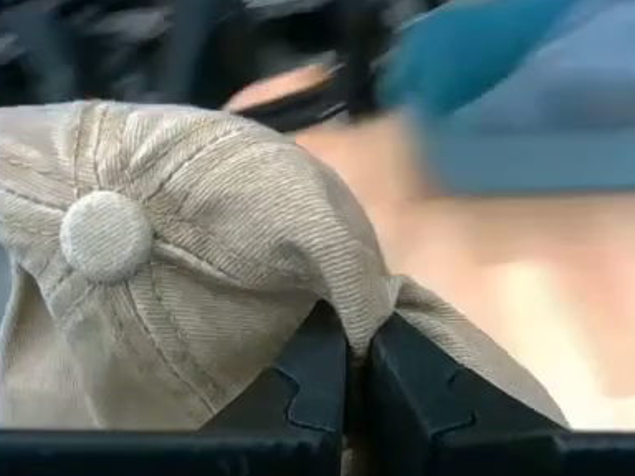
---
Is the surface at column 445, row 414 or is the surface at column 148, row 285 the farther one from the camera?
The surface at column 148, row 285
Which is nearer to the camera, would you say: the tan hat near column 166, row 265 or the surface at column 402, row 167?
The tan hat near column 166, row 265
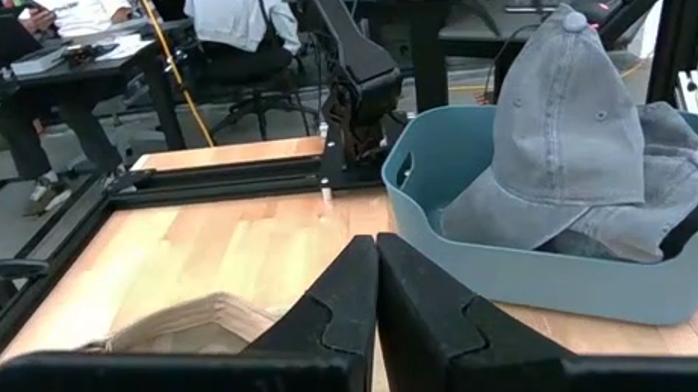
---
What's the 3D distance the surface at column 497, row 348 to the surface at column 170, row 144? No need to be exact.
2291 millimeters
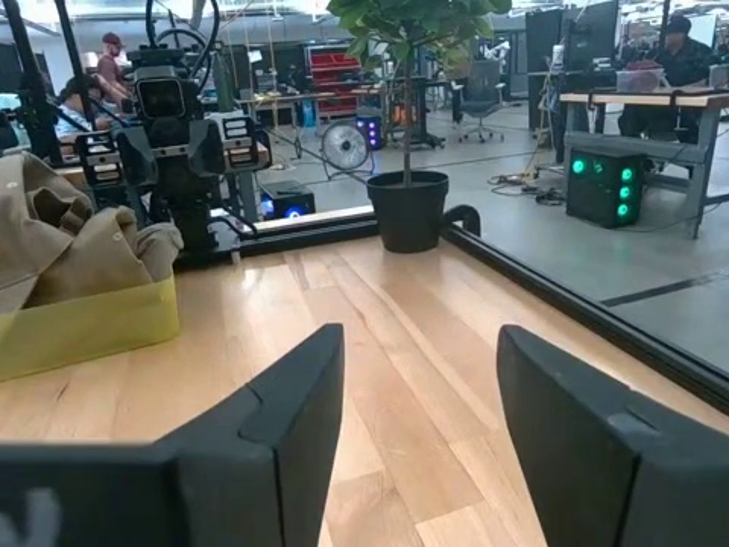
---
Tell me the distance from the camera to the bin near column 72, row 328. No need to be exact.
481 millimeters
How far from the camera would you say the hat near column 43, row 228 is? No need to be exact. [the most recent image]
470 millimeters
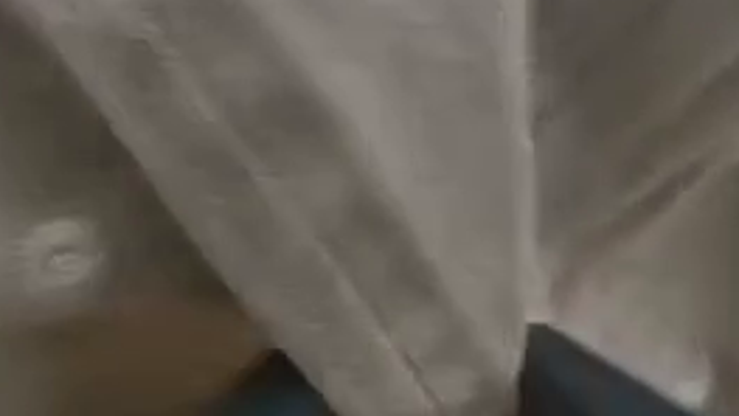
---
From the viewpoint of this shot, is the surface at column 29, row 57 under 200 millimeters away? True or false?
True
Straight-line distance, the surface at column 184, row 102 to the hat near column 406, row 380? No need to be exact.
34 millimeters
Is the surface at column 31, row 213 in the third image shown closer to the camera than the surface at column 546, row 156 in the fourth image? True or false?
False
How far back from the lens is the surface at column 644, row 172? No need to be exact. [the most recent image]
105 millimeters
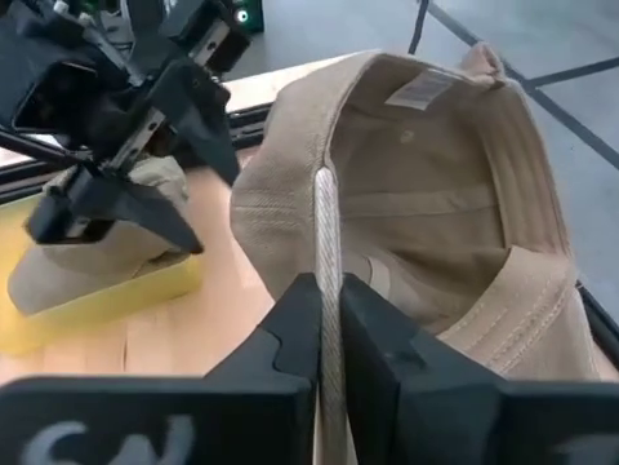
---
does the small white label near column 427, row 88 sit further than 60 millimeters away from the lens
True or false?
True
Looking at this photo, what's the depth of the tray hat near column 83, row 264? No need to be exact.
425 millimeters
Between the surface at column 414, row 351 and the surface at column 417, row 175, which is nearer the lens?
The surface at column 414, row 351
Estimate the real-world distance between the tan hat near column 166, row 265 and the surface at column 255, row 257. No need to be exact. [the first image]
20 millimeters
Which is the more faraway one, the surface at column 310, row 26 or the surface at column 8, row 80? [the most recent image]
The surface at column 310, row 26
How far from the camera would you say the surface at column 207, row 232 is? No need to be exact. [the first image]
106 millimeters
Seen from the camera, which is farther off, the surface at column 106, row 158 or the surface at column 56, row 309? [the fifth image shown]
The surface at column 56, row 309
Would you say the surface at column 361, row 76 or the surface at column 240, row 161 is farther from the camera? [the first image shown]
The surface at column 361, row 76
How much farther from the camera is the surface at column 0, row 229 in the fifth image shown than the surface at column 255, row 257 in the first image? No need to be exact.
405 millimeters
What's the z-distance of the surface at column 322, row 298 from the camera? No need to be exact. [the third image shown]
547 millimeters
